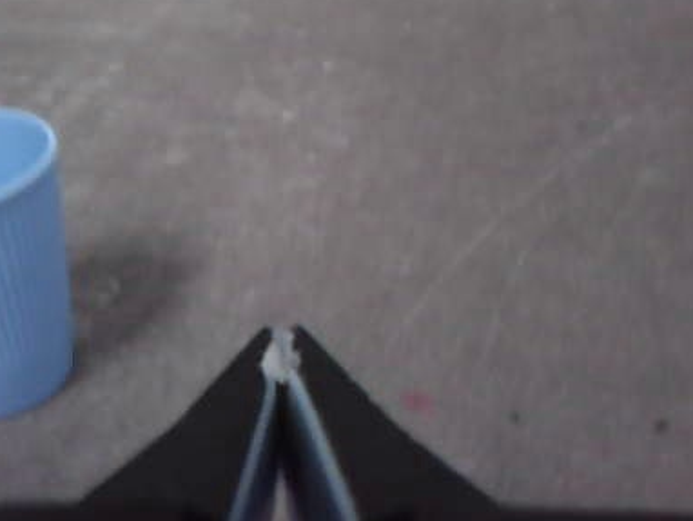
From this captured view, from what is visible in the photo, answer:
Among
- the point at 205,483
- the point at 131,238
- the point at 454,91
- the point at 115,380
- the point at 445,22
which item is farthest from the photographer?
the point at 445,22

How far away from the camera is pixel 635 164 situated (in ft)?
1.531

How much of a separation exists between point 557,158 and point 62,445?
30.7cm

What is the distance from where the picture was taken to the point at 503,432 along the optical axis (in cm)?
31.8

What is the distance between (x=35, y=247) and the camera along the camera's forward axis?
286mm

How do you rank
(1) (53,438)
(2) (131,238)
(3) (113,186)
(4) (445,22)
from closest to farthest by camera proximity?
1. (1) (53,438)
2. (2) (131,238)
3. (3) (113,186)
4. (4) (445,22)

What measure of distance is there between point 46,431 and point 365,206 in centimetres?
20.1

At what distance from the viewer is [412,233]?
1.378ft

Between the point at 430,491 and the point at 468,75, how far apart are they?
20.10 inches

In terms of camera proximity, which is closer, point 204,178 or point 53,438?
point 53,438

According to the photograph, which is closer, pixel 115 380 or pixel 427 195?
pixel 115 380

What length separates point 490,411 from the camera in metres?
0.326

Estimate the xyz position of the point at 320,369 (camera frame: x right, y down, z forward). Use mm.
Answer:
(-4, 15, 114)

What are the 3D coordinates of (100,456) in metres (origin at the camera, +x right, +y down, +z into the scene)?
(-0.093, 0.074, 0.310)

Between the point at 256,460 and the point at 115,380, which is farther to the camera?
the point at 115,380

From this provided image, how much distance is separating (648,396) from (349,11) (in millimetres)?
447

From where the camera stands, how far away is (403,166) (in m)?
0.473

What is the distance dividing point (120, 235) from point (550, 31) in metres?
0.374

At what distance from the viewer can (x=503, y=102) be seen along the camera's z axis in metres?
0.532

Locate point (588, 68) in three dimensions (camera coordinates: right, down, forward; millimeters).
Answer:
(166, -132, 568)

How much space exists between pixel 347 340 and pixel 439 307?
1.83 inches

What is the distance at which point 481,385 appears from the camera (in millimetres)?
337

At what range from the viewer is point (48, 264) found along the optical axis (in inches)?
11.67
